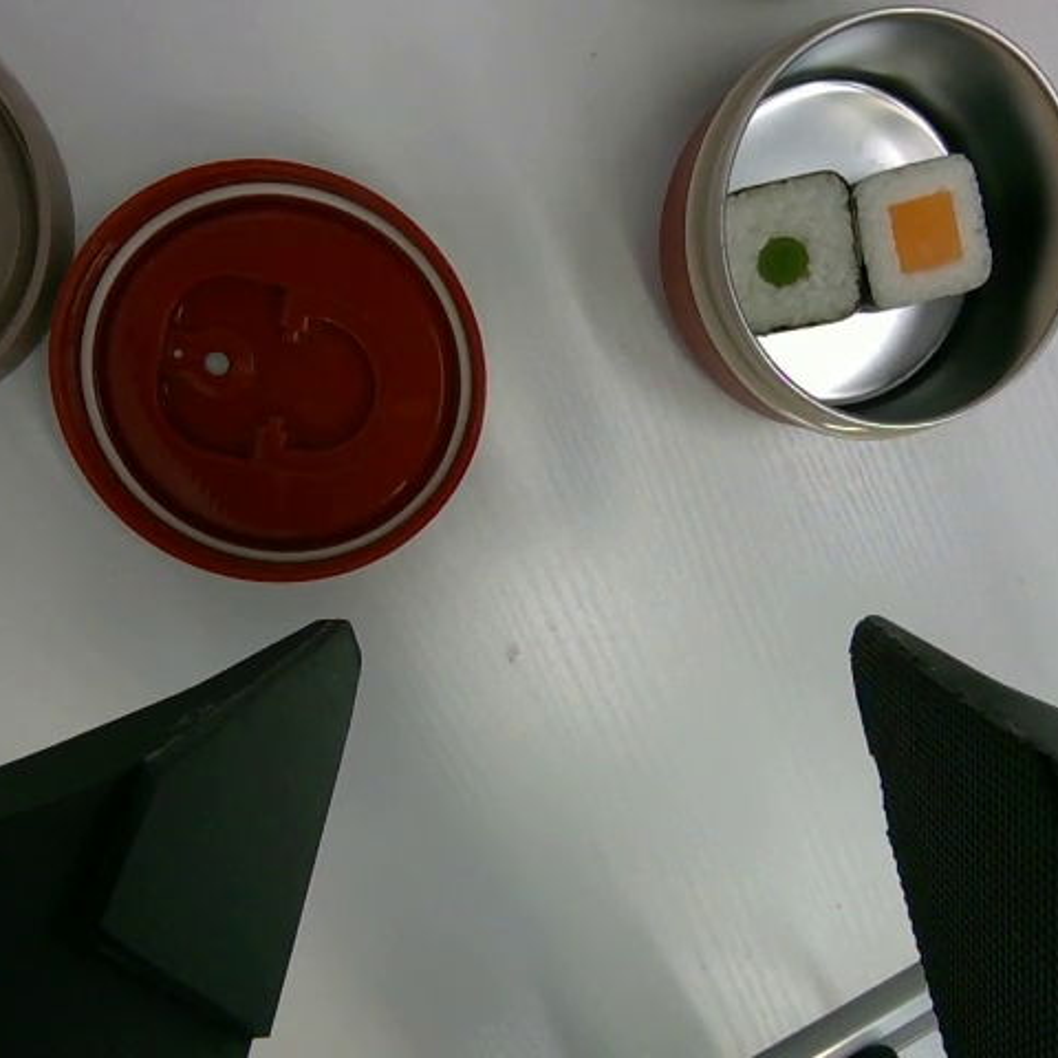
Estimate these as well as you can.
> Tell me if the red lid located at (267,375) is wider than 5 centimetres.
yes
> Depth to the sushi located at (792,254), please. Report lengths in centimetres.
The camera is 24.2 centimetres from the sushi located at (792,254).
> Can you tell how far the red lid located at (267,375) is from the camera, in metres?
That's 0.250 metres.
